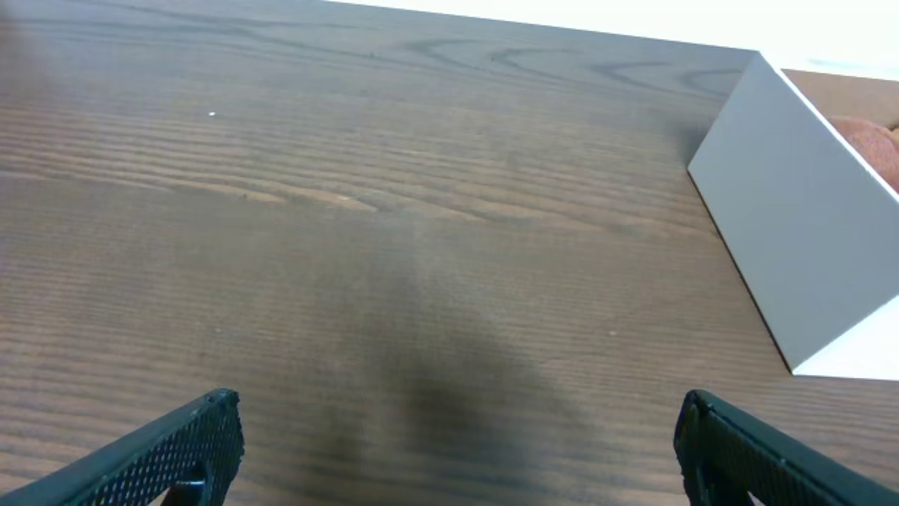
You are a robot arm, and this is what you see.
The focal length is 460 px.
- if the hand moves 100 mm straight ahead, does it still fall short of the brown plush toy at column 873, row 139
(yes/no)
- Yes.
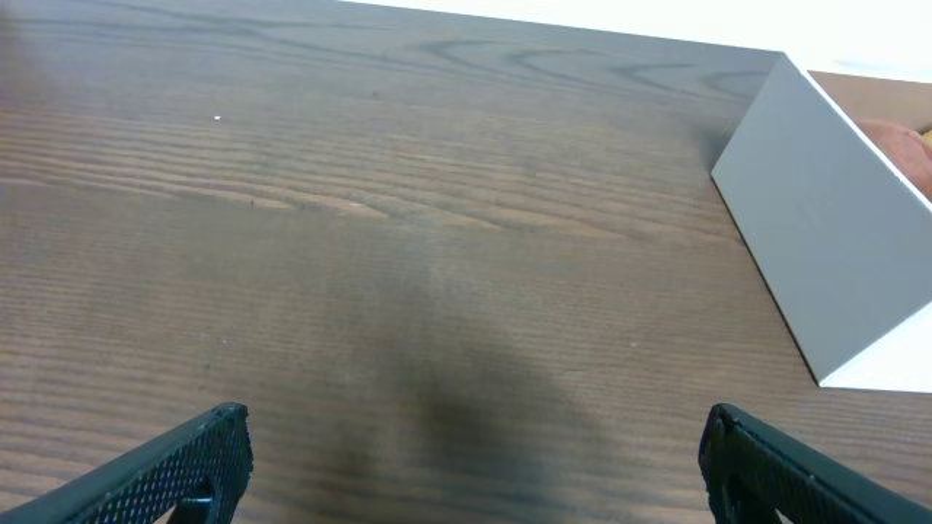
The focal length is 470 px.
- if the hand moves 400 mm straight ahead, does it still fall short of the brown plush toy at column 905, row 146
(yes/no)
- No.
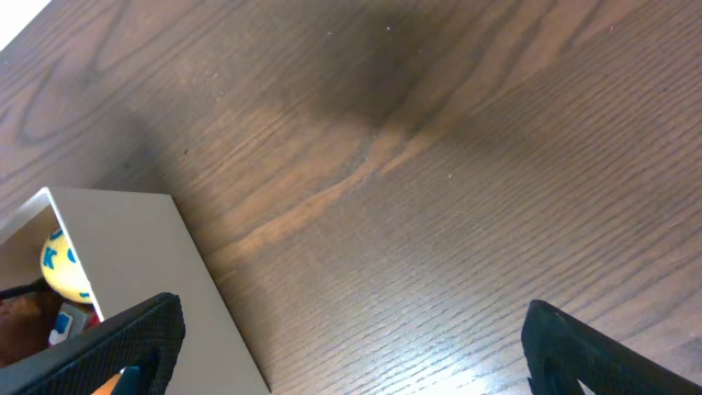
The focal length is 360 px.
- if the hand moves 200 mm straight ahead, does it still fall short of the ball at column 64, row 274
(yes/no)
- No.
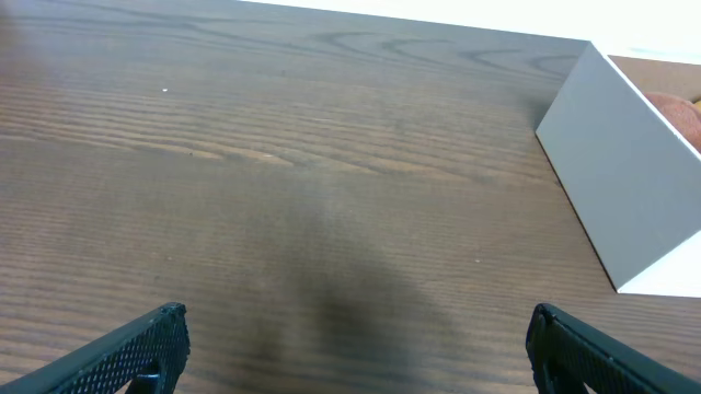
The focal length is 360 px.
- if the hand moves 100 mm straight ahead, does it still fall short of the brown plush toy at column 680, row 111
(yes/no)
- Yes.
